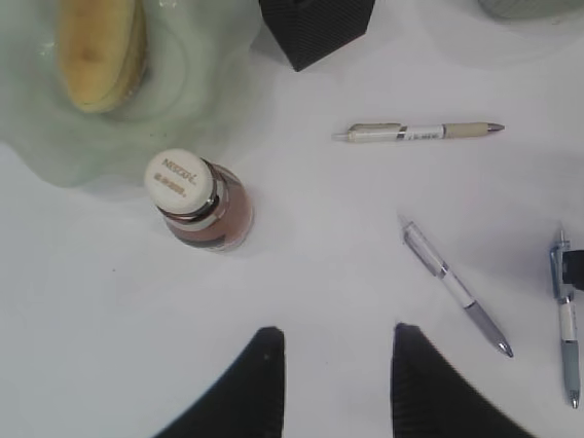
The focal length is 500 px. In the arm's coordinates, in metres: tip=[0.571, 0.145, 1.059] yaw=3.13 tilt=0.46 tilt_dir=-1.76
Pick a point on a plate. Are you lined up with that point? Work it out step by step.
Plate: at (41, 123)
Where the gripper would land: (301, 299)
Gap right in the image ≈ -0.199 m
Gap up in the image ≈ 0.134 m
Image right, in the arm's axes = (cos(yaw), sin(yaw)) = (cos(3.13), sin(3.13)) = (-1.000, 0.012)
Image up, in the arm's axes = (-sin(yaw), cos(yaw)) = (-0.012, -1.000)
Move = gap right · image right + gap up · image up = -0.199 · (-1.000, 0.012) + 0.134 · (-0.012, -1.000) = (0.197, -0.136) m
Target = tip + move = (0.571, 0.145) + (0.197, -0.136) = (0.768, 0.009) m
Length of the move = √(0.197² + (-0.136)²) = 0.239 m
Lined up (within 0.02 m)? 0.239 ≥ 0.02, so no
